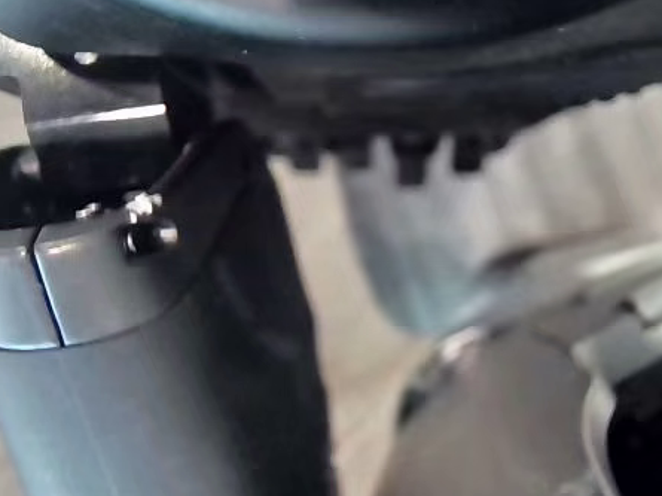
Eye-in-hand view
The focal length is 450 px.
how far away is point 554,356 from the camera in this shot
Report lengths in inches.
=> 4.4
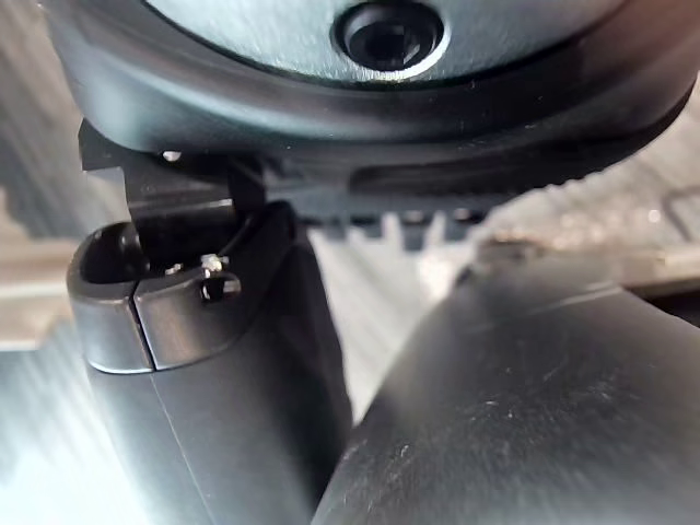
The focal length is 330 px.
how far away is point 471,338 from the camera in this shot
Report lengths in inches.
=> 3.4
